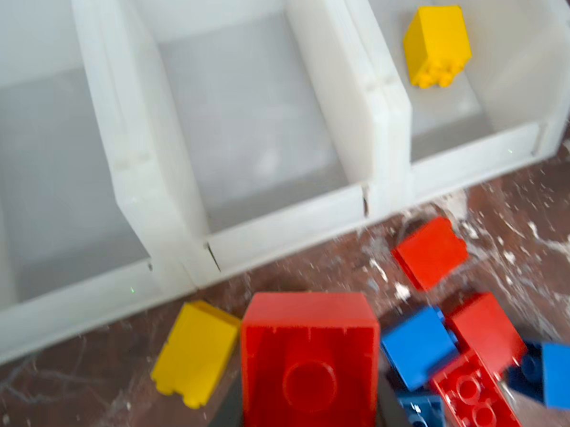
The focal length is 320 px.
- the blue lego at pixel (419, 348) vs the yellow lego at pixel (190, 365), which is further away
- The blue lego.
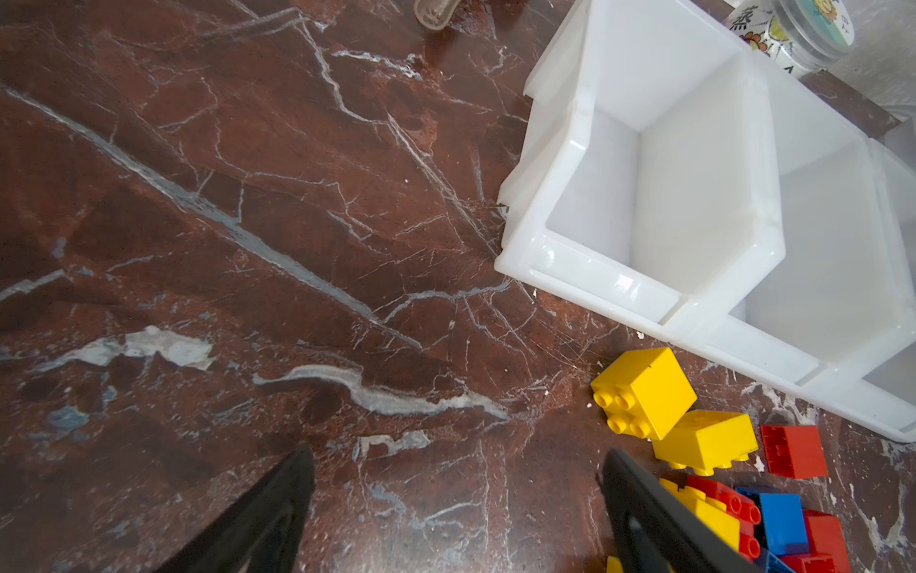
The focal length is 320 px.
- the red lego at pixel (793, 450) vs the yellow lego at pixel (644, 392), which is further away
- The red lego.
